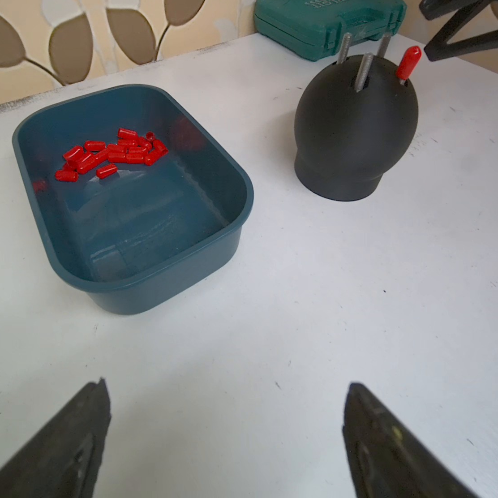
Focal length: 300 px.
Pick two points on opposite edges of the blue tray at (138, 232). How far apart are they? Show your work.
True size ≈ 16.5 cm
Edge pixels: (38, 228), (234, 161)
Size in pixels = sqrt((234 - 38)^2 + (228 - 161)^2) = 207 px
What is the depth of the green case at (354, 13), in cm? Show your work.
True size ≈ 27.4 cm
Edge pixels: (262, 34), (404, 2)
Size in pixels = sqrt((404 - 262)^2 + (34 - 2)^2) = 146 px
Depth = focal length * true size / size in pixels = 300 * 27.4 / 146 = 56.3 cm
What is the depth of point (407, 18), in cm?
66.5
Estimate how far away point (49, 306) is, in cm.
25.6
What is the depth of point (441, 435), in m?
0.201
